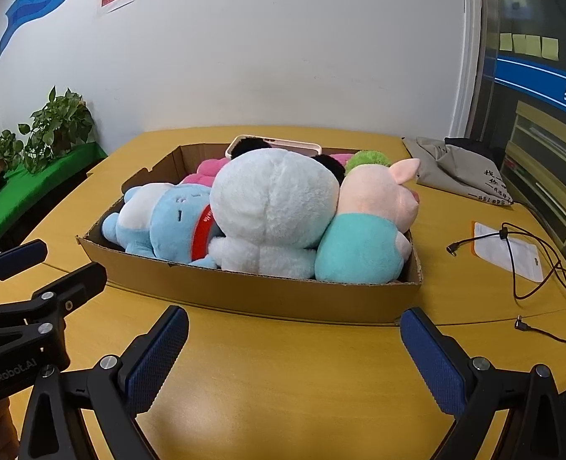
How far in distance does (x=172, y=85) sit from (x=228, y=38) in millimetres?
300

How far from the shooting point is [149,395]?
66 mm

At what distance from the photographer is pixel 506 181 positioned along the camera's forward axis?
2.091 feet

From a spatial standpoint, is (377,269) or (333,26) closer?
(377,269)

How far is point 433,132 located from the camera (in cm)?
83.8

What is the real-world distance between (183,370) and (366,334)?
221 mm

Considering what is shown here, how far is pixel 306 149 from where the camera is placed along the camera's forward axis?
1.248 feet

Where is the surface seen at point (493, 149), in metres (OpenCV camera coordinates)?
(0.794, -0.312, 0.694)

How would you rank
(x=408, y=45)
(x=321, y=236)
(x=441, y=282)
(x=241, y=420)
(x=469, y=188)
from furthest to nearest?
(x=408, y=45)
(x=469, y=188)
(x=441, y=282)
(x=321, y=236)
(x=241, y=420)

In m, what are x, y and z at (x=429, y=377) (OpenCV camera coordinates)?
(0.054, 0.055, 0.072)

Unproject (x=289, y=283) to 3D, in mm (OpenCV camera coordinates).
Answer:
(6, 53, 251)

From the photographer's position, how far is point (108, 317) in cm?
29.3

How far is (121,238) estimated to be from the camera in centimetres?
31.7

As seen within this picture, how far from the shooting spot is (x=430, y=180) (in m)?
0.56

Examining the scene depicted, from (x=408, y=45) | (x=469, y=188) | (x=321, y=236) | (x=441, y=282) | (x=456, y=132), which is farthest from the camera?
(x=456, y=132)

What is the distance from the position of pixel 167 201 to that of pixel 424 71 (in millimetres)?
937

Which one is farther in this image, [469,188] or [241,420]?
[469,188]

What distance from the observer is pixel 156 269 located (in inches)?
10.81

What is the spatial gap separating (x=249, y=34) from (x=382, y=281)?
90.9cm

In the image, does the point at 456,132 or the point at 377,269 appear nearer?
the point at 377,269

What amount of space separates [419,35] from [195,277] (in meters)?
1.00

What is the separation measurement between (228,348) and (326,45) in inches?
36.09

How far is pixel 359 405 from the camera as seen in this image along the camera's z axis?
8.38 inches
